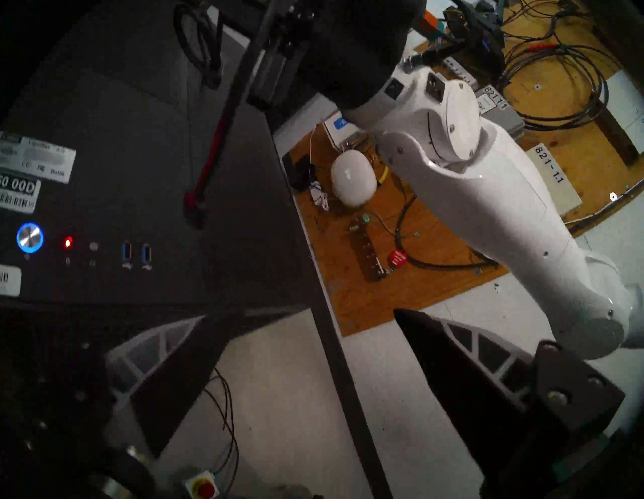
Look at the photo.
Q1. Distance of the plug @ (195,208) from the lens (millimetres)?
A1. about 213 mm

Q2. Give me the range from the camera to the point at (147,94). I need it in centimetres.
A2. about 22.0 cm

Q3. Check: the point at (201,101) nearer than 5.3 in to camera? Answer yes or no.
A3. no

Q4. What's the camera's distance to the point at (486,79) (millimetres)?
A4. about 924 mm

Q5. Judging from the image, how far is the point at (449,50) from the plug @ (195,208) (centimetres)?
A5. about 23.2 cm

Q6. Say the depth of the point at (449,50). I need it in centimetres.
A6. about 13.8 cm

